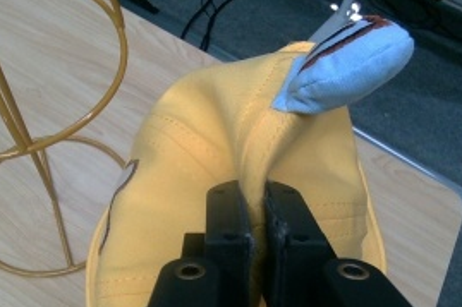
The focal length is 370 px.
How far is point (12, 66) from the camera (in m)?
0.452
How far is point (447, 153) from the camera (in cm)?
129.7
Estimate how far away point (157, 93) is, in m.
0.460
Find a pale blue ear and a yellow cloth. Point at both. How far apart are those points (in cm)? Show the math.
Pale blue ear: pixel (361, 55), depth ≈ 9.2 cm
Yellow cloth: pixel (213, 139), depth ≈ 13.7 cm
Difference across the image ≈ 3.9 cm
Depth difference = 13.7 − 9.2 = 4.5 cm
Straight-line distance = √(difference across the image² + depth difference²) = √(3.9² + 4.5²) = 6.0 cm
